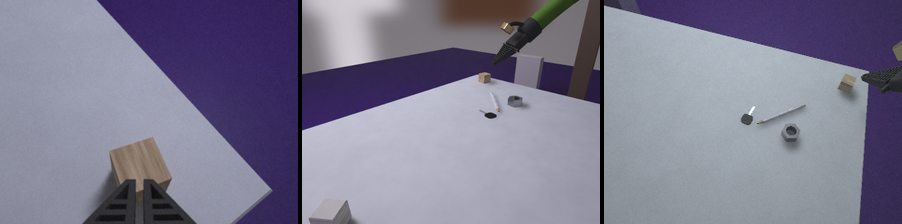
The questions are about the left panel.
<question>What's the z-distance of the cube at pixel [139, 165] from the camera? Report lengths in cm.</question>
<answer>15.7cm.</answer>
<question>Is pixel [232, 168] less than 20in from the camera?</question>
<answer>yep</answer>
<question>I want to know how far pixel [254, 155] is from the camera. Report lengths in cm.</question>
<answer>That's 117.0cm.</answer>
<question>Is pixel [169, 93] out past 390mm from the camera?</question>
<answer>nope</answer>
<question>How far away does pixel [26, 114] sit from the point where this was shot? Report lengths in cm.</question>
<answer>Estimated at 21.0cm.</answer>
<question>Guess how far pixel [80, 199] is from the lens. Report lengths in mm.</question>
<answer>It's roughly 173mm from the lens.</answer>
